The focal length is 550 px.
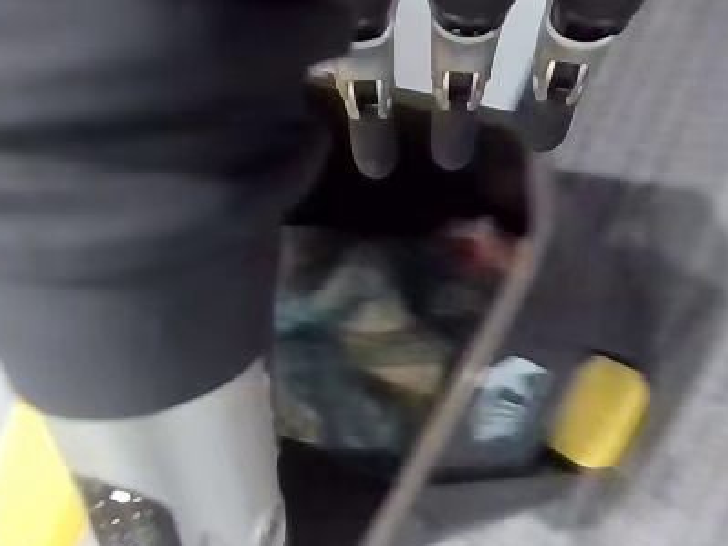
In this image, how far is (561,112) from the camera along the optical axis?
0.522 ft

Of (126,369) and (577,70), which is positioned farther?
(577,70)

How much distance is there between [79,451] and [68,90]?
0.141 feet

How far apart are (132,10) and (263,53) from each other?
0.037ft

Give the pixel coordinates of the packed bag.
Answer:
[354,333]

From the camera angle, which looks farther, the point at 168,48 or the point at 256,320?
the point at 256,320

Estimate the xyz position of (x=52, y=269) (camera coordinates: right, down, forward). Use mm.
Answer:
(-28, 0, 52)

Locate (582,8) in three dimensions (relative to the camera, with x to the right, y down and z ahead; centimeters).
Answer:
(4.2, -5.0, 10.2)

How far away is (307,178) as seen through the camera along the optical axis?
63mm

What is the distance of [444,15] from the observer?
110mm

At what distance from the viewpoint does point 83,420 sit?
64 millimetres

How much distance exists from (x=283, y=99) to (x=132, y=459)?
46 millimetres

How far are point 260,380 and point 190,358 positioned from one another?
1.3cm

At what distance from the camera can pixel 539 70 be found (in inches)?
5.64

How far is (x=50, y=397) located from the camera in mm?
63

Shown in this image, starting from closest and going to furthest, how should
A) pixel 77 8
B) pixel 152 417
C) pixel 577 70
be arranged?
1. pixel 77 8
2. pixel 152 417
3. pixel 577 70

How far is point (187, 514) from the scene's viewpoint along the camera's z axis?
2.88 inches

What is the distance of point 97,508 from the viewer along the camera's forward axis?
0.071 meters
